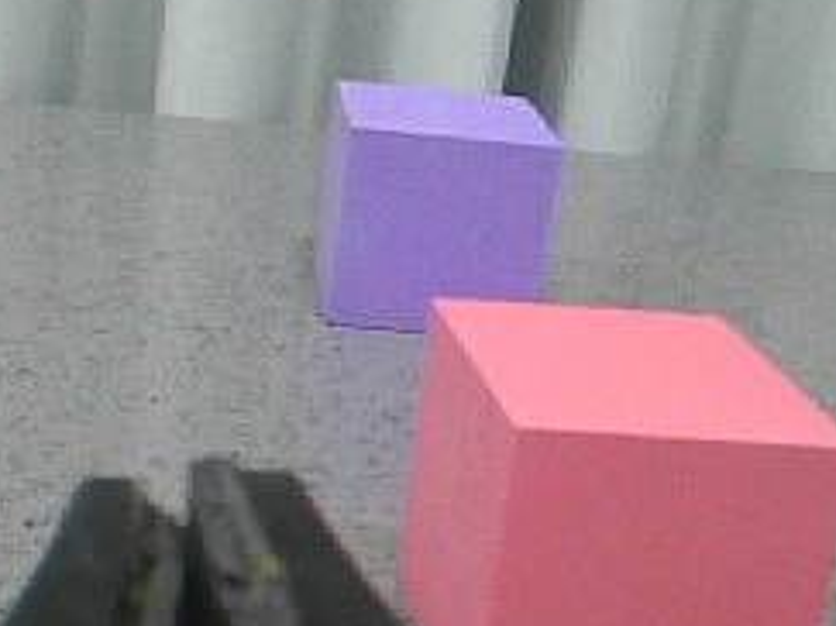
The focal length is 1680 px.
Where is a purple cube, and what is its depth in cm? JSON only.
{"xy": [438, 208], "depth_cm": 47.8}
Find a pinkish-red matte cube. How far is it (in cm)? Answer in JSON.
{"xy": [631, 486], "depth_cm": 28.4}
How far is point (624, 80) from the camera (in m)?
0.720
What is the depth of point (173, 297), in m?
0.497
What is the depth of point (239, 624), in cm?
9.7
